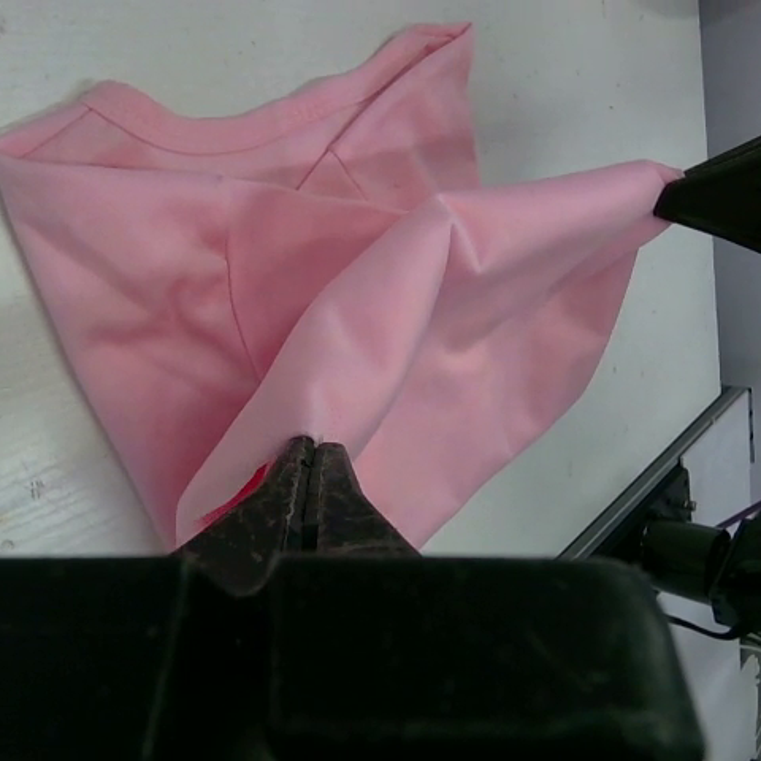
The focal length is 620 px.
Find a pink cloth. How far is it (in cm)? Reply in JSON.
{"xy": [300, 265], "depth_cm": 25.7}
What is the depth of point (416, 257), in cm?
19.9
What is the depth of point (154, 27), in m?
0.229
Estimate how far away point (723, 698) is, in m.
0.750
